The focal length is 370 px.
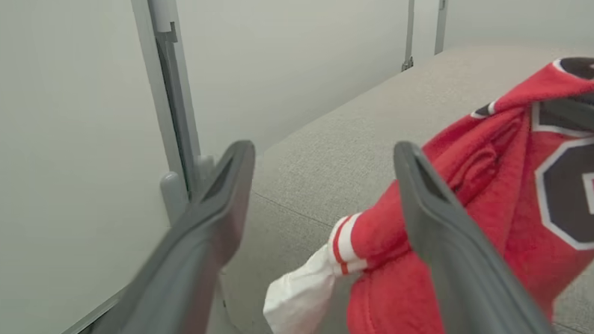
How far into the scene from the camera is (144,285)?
0.222 feet

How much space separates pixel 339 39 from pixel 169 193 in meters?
0.632

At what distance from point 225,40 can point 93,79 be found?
25.6 centimetres

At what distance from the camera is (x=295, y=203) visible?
1.397 ft

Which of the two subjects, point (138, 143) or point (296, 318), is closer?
point (296, 318)

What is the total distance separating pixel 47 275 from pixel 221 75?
432mm

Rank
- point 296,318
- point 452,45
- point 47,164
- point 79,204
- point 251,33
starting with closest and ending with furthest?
point 296,318 < point 47,164 < point 79,204 < point 251,33 < point 452,45

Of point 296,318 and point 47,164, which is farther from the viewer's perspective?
point 47,164

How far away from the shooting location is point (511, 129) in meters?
0.140

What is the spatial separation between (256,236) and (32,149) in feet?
1.082

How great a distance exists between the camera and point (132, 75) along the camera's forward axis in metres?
0.596

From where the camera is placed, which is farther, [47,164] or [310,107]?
[310,107]

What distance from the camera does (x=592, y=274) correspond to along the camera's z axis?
276mm

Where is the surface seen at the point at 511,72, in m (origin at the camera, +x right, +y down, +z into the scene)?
(0.435, -0.189, 0.685)

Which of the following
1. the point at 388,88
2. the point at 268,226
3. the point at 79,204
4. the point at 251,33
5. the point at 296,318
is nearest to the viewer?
the point at 296,318

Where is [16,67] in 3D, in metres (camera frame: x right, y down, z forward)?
(-0.350, -0.125, 0.474)

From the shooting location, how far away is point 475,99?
0.575 meters

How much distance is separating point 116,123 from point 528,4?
1.214 meters

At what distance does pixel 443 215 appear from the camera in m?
0.076

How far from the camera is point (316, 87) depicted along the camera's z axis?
39.57 inches

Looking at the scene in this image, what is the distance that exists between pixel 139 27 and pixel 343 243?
0.544 m

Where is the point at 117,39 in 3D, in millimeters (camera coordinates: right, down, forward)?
(-270, -194, 562)

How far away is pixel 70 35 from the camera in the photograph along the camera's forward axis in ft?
1.677
